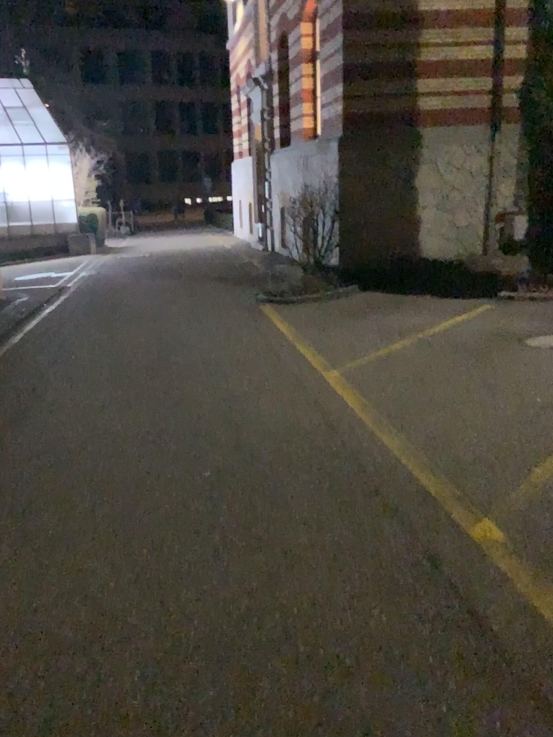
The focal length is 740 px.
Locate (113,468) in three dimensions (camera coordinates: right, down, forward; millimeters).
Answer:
(-978, 600, 4428)

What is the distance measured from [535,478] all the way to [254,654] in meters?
2.01

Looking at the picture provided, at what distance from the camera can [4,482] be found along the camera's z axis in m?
4.29

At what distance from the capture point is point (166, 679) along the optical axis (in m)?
2.42

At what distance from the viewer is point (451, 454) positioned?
172 inches

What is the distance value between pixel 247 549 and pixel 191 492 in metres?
0.77

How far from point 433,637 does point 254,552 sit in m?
0.95

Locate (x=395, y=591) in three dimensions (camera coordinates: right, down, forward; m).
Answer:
(0.46, 0.87, 2.91)

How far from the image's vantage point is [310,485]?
13.2 feet

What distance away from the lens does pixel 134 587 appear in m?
3.01

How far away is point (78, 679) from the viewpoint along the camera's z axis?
243 cm

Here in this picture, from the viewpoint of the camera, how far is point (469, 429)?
471cm

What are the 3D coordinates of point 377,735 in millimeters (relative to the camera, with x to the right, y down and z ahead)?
(291, 1060, 2134)

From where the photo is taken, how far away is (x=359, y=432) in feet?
15.8

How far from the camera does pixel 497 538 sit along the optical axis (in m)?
3.30
